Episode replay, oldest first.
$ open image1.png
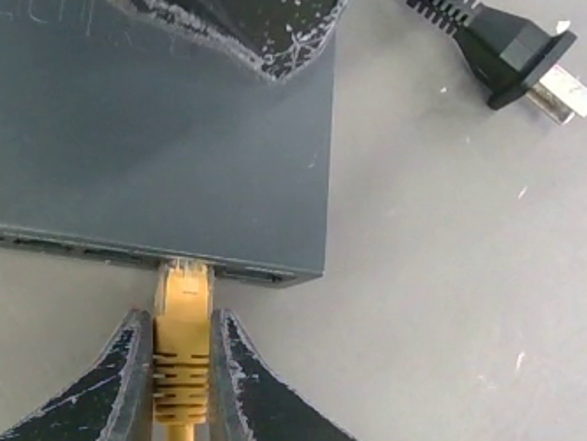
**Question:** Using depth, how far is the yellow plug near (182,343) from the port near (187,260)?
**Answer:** 1.7 cm

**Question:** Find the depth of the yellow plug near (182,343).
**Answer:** 13.8 cm

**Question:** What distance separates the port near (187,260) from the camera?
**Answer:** 14.3 cm

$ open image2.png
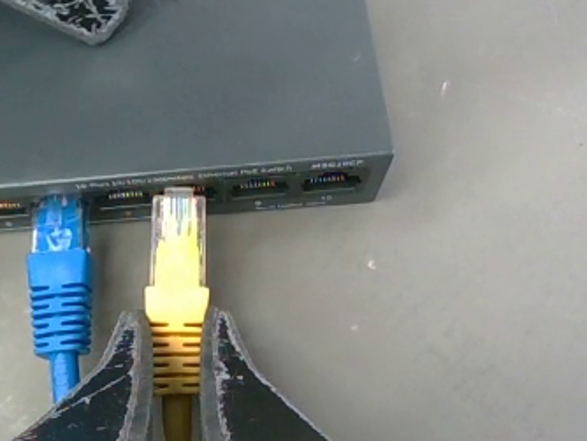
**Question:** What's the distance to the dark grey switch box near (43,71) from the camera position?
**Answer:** 15.2 cm

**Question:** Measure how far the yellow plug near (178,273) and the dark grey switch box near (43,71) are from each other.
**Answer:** 5.7 cm

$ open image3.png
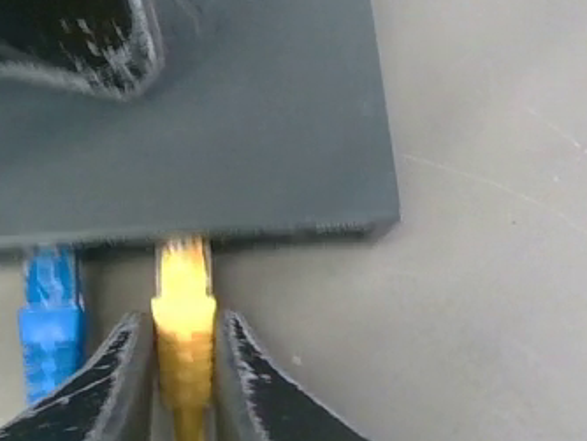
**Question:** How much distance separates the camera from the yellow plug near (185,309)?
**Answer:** 13.7 cm

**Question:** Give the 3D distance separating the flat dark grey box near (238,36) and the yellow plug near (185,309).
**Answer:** 6.0 cm

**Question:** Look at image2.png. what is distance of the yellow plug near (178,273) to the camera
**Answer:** 14.3 cm

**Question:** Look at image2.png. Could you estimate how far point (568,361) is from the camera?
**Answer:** 15.9 cm

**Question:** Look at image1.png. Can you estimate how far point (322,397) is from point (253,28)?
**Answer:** 9.3 cm

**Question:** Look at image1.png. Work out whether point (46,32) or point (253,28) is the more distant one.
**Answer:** point (46,32)

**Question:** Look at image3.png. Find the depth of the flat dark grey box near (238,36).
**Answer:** 15.0 cm

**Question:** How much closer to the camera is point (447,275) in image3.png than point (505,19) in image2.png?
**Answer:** 2.8 cm

